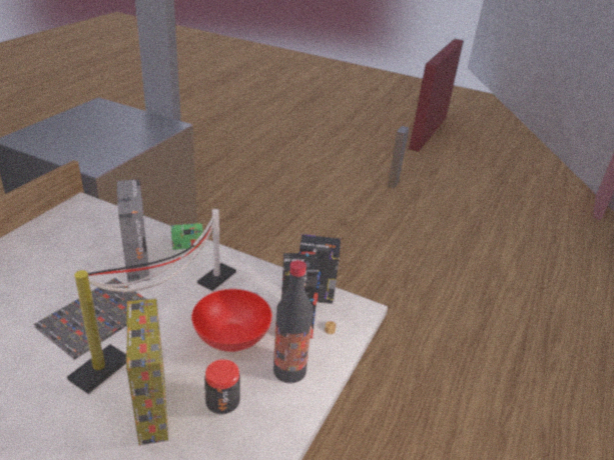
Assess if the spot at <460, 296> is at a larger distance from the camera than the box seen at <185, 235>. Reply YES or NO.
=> YES
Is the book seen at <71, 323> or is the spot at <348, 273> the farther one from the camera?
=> The spot at <348, 273>
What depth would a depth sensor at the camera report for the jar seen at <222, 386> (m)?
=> 1.10 meters
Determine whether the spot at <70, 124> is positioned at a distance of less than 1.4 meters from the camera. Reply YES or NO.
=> NO
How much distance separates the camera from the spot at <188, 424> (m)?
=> 1.12 meters
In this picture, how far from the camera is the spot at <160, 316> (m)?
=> 1.37 meters
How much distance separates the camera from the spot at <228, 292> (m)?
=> 1.37 meters
